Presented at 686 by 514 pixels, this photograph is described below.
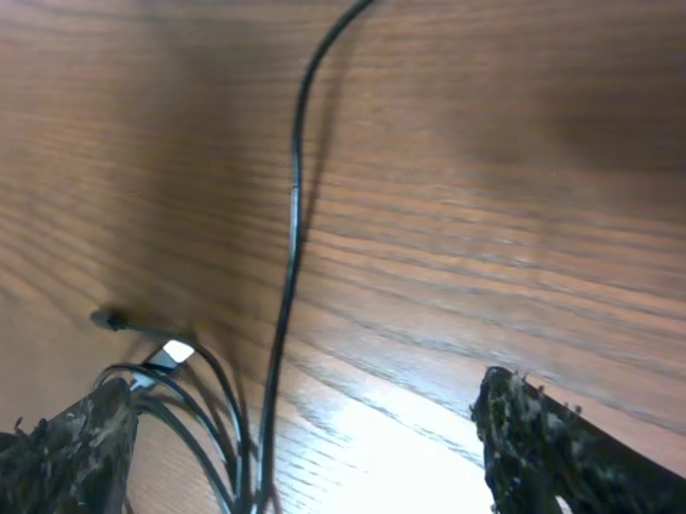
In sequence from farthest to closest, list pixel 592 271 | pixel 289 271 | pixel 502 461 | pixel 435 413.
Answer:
pixel 289 271 → pixel 435 413 → pixel 592 271 → pixel 502 461

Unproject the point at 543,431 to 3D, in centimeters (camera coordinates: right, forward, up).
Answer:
(3.2, 7.8, -2.8)

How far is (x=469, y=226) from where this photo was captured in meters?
0.189

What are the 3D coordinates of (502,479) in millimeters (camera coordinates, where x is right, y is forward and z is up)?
(30, 93, -43)

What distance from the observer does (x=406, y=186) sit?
199 mm

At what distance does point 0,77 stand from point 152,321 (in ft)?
0.814

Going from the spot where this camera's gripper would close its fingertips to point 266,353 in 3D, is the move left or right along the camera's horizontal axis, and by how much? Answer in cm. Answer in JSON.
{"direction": "left", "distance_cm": 2.8}

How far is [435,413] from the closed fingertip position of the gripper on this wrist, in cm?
11.2

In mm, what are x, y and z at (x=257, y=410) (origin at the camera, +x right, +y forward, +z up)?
(-43, 228, -76)

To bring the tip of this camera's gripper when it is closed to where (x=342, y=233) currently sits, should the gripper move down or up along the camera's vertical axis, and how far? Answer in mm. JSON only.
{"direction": "up", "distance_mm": 45}

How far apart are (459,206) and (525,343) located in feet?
0.189

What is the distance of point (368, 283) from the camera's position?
0.674ft

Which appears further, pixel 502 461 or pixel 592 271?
pixel 592 271

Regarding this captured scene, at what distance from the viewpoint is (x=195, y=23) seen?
0.822 ft

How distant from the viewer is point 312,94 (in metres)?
0.219

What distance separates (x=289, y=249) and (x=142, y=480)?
0.167 meters

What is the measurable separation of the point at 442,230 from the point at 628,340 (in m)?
0.073

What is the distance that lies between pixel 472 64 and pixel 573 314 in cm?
10.3

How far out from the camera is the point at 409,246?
19.8 cm

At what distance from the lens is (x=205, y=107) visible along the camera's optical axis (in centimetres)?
24.6

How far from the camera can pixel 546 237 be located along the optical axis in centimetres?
17.8

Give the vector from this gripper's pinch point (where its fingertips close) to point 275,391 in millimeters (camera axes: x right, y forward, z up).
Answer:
(-23, 129, -31)

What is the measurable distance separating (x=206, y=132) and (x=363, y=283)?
0.398 ft

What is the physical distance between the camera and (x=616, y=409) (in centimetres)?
16.8

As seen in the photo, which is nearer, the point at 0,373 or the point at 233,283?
the point at 233,283

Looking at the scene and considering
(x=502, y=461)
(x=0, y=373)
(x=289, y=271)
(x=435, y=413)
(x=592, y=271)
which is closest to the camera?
(x=502, y=461)

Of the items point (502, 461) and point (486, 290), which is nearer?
point (502, 461)
